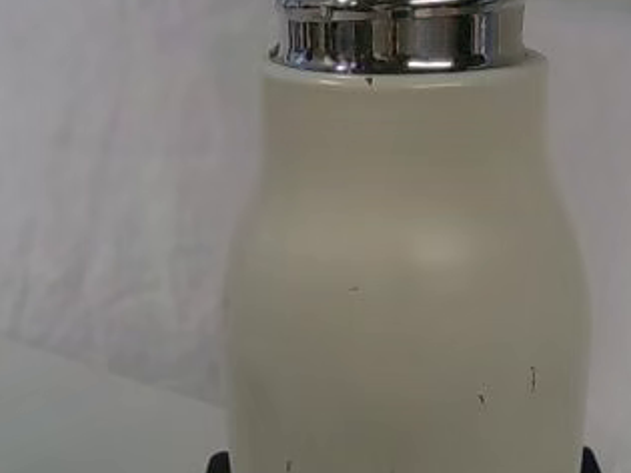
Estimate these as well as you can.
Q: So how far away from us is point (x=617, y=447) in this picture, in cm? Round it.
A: 53
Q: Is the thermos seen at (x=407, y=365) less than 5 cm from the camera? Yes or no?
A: no
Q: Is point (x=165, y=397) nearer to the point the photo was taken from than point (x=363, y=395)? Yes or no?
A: no
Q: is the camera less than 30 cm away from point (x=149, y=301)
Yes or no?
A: no
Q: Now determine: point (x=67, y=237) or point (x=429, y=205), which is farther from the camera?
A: point (x=67, y=237)
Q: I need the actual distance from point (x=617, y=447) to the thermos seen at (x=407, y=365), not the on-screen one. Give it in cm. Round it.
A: 47
